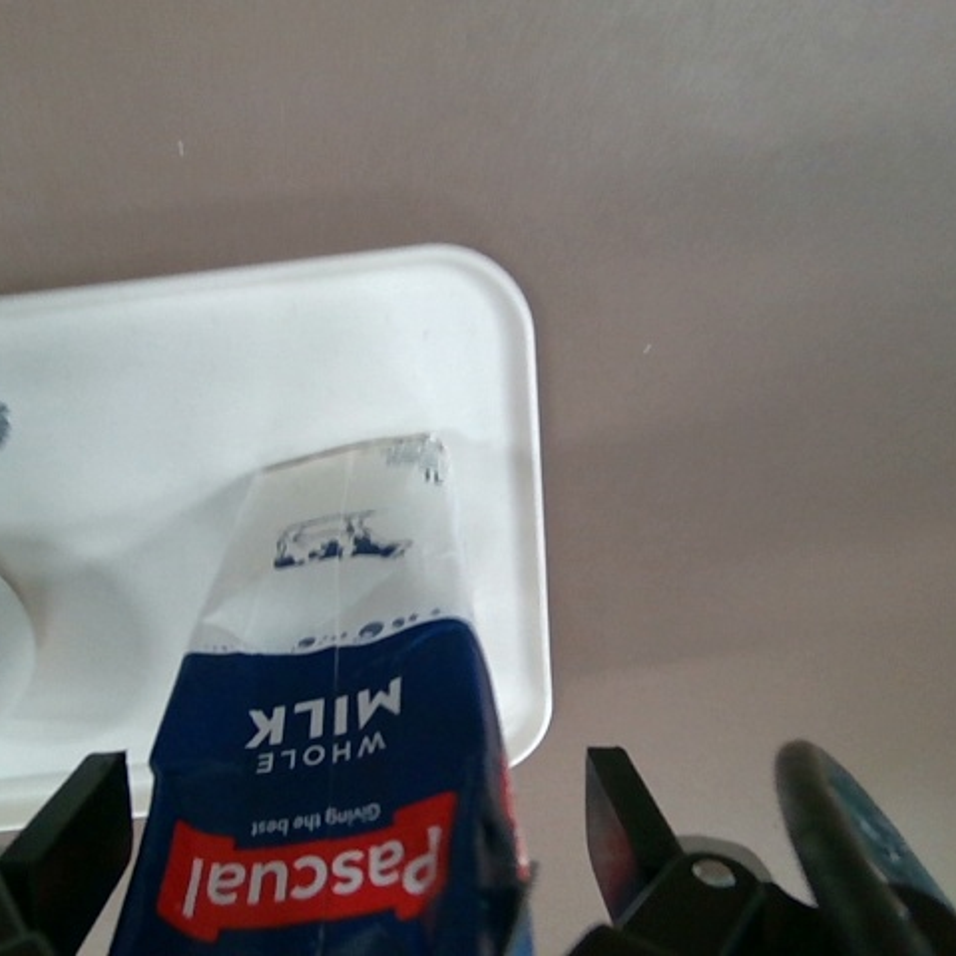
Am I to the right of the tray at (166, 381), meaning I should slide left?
yes
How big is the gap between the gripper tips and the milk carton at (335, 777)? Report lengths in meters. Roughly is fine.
0.03 meters
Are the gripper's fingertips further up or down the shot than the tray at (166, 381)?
down
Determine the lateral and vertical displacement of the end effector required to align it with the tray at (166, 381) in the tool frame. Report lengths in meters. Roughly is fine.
left by 0.07 meters, up by 0.08 meters
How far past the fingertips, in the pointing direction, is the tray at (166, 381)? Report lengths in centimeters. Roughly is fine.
11 centimeters
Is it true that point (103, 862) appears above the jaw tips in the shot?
no
